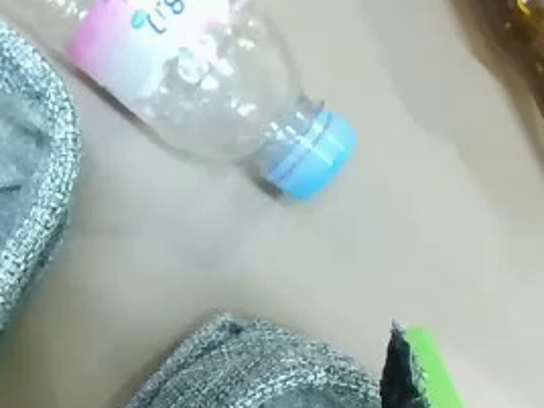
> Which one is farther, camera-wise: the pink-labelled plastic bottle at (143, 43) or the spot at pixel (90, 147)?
the spot at pixel (90, 147)
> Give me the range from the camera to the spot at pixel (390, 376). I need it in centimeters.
14.4 cm
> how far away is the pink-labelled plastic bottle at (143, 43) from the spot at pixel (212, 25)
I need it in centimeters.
2.2 cm
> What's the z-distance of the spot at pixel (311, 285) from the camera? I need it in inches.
11.0 in
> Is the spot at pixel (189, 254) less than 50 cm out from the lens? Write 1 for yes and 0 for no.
1
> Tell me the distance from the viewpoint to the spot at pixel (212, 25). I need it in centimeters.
22.0 cm
